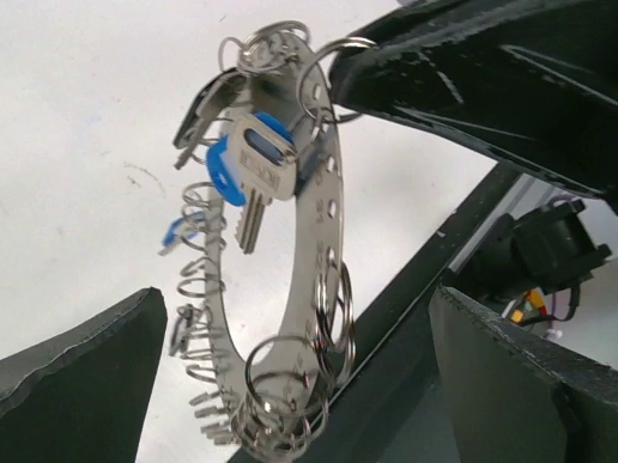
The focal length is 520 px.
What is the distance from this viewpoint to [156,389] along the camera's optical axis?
0.40 meters

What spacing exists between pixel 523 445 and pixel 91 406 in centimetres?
7.9

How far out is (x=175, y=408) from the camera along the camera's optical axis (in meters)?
0.40

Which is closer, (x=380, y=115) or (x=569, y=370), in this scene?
(x=569, y=370)

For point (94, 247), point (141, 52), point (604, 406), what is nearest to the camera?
point (604, 406)

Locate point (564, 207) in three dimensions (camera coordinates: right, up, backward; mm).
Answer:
(246, 23, -499)

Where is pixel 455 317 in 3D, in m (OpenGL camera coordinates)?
(0.036, -0.021, -0.129)

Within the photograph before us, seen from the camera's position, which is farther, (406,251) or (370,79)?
(406,251)

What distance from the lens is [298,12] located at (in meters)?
0.64

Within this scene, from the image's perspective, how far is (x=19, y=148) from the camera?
430 mm

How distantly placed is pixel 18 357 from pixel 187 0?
566 millimetres

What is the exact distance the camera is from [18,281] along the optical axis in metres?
0.39

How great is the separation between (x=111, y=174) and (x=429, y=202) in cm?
34.7

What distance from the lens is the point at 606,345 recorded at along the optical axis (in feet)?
2.10

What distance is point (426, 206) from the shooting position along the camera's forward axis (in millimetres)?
601

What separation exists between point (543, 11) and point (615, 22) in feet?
0.06

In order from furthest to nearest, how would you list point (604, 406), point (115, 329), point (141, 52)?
point (141, 52) > point (115, 329) > point (604, 406)

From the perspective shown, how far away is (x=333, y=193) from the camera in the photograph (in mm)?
124

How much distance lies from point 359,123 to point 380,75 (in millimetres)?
512

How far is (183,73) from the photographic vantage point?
0.53 meters

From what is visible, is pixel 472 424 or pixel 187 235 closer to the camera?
pixel 472 424

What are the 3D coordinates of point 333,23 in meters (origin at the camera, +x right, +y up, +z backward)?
(0.031, 0.265, -0.660)

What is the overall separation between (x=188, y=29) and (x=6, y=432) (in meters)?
0.56
